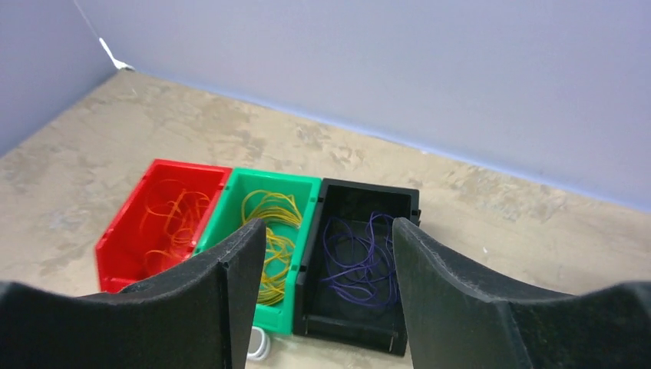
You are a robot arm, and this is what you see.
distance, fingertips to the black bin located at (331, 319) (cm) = 23.4
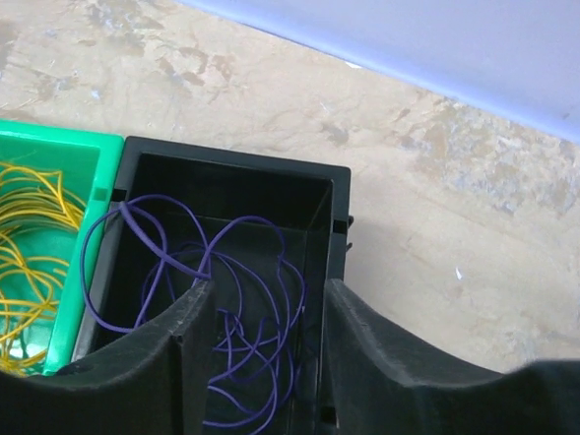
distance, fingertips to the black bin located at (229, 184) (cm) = 10.6
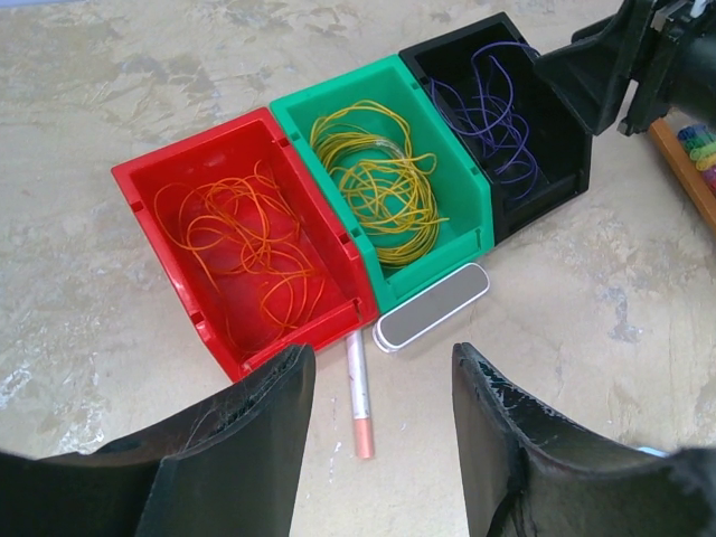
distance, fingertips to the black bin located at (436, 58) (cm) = 36.1
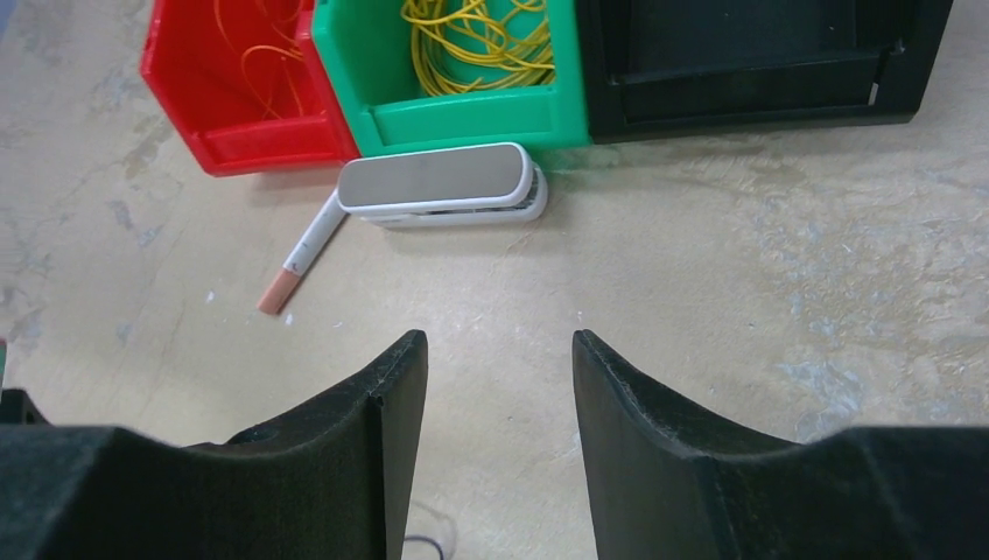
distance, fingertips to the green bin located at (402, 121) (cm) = 14.6
